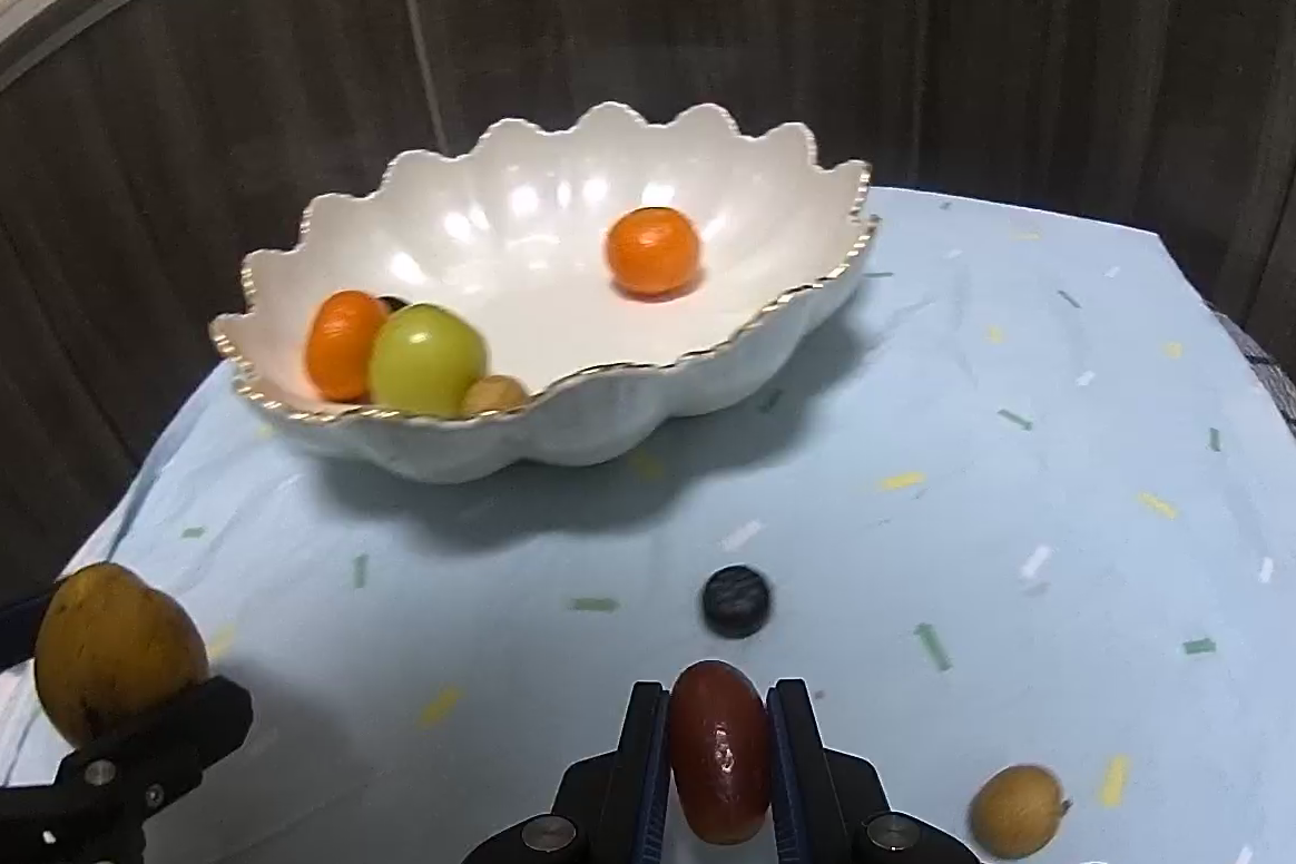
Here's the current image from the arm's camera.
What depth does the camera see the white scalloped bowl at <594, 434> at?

19.4cm

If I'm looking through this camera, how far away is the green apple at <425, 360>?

22.7cm

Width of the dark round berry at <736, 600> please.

2.1cm

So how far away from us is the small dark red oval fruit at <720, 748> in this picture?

10.5cm

